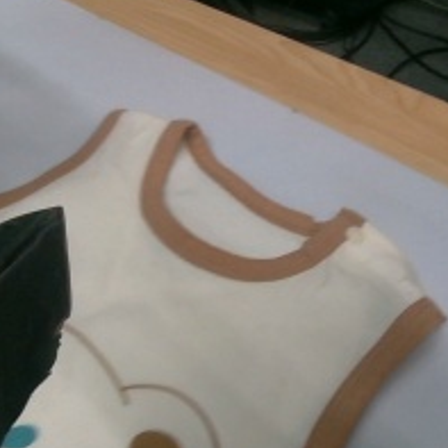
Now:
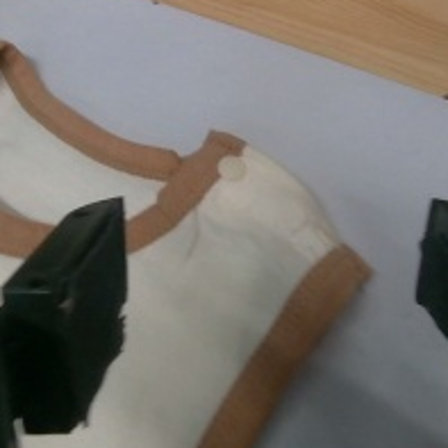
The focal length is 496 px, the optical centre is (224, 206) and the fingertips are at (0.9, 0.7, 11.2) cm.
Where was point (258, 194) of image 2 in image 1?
[373, 254]
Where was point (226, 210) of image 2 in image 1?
[350, 261]
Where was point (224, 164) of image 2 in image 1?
[350, 231]
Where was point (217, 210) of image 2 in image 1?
[343, 260]
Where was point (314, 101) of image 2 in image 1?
[410, 200]
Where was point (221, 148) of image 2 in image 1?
[348, 221]
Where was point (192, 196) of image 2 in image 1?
[327, 249]
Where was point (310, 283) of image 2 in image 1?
[407, 316]
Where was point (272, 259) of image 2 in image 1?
[382, 297]
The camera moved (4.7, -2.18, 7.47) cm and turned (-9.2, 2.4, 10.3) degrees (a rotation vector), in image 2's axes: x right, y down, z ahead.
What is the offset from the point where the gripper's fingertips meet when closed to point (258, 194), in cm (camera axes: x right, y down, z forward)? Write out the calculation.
In image 1: (373, 254)
Lens distortion: small
Corrected for the turn = (373, 254) rotated by (9.2, -2.4, -10.3) degrees = (350, 149)
Parallax in x = 350 - 258 = 92 px
Pixels from centre = 350 - 224 = 126 px
Depth = (focal length * move right - pixels from centre * move ahead) / parallax = (496 * 4.7 - 126 * 7.47) / 92 = (2331.2 - 941.22) / 92 = 1389.98 / 92 = 15.1 cm
Right of the camera = (x - centre x) * depth / focal length = (258 - 224) * 15.1 / 496 = 1.0 cm
Down from the camera = (y - centre y) * depth / focal length = (194 - 206) * 15.1 / 496 = -0.4 cm
From the fingertips = (right, down, depth) - fingertips = (1.0, -0.4, 15.1) - (0.9, 0.7, 11.2) = (0.1, -1.1, 3.9) cm
Would the fingertips close on that exact spot? no
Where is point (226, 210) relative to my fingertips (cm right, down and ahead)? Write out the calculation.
In image 1: (350, 261)
Lens distortion: small
Corrected for the turn = (350, 261) rotated by (9.2, -2.4, -10.3) degrees = (329, 160)
Parallax in x = 329 - 226 = 103 px
Pixels from centre = 329 - 224 = 105 px
Depth = (focal length * move right - pixels from centre * move ahead) / parallax = (496 * 4.7 - 105 * 7.47) / 103 = (2331.2 - 784.35) / 103 = 1546.85 / 103 = 15.0 cm
Right of the camera = (x - centre x) * depth / focal length = (226 - 224) * 15.0 / 496 = 0.1 cm
Down from the camera = (y - centre y) * depth / focal length = (210 - 206) * 15.0 / 496 = 0.1 cm
From the fingertips = (right, down, depth) - fingertips = (0.1, 0.1, 15.0) - (0.9, 0.7, 11.2) = (-0.8, -0.6, 3.8) cm
Would the fingertips close on that exact spot? no
